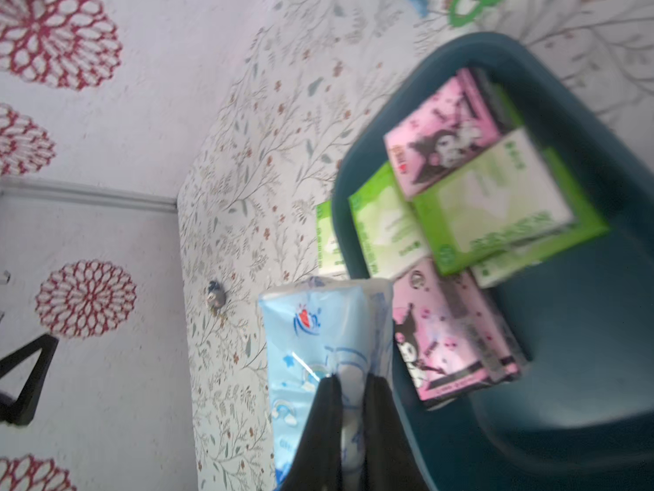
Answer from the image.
Q: how wide would u say the pink pack at (445, 133) is
In millimeters, please.
A: about 68mm
Q: Estimate the physical length of the green pack at (393, 241) from the picture. In millimeters, please.
A: about 71mm
